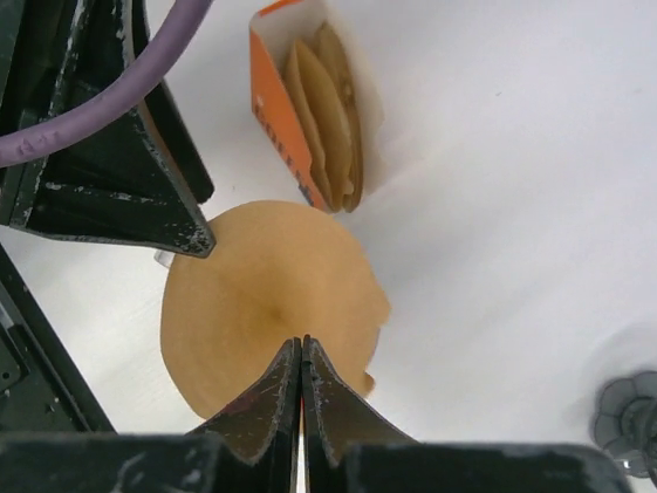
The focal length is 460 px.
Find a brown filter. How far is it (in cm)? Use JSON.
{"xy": [286, 274], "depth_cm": 21.6}
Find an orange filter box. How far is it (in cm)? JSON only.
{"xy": [275, 26], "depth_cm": 31.3}
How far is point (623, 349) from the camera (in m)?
0.43
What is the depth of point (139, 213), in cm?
19.1
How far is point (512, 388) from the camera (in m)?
0.43
